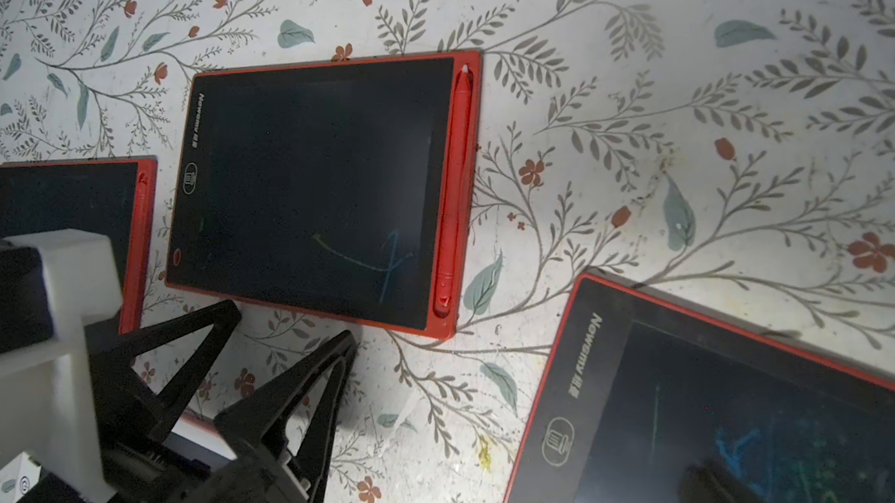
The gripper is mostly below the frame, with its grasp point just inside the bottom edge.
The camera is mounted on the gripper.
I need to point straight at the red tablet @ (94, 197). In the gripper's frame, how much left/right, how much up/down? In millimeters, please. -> It's 304 mm to the left and 38 mm down.
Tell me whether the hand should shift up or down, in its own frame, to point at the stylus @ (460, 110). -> To aim directly at the stylus @ (460, 110), the end effector must shift, in its own frame, up.
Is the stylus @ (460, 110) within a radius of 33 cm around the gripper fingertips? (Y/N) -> Y.
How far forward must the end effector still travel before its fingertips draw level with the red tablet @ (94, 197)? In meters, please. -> About 0.253 m.
